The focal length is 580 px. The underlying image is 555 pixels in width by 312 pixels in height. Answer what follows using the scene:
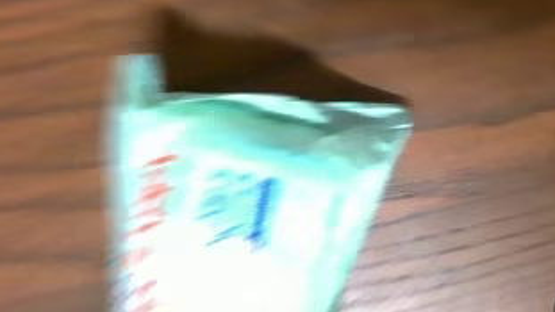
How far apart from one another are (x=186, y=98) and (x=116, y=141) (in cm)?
2.8

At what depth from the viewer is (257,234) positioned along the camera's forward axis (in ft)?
0.584

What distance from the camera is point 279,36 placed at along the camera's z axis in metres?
0.171

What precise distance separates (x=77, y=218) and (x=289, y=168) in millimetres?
73

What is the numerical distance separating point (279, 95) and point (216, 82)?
0.76 inches

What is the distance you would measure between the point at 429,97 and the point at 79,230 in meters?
0.118

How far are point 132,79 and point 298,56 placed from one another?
0.051m

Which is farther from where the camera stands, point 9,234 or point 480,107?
point 9,234

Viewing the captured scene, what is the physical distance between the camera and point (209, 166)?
17.4cm

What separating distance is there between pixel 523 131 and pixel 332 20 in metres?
0.065

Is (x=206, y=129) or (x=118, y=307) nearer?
(x=206, y=129)

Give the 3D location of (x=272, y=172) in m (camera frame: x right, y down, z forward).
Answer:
(-0.001, 0.005, 0.171)

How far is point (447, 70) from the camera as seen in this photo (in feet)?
0.540

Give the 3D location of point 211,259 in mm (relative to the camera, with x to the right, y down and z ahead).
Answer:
(-20, 32, 184)

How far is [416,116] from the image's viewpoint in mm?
169

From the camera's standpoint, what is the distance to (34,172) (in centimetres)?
19.4

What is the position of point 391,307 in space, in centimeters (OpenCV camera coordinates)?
(3.7, 4.8, 18.2)

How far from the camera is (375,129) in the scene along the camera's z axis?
16.9 centimetres

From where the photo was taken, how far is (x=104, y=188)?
0.191m

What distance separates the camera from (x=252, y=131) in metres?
0.170

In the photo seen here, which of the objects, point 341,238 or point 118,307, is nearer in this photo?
point 341,238
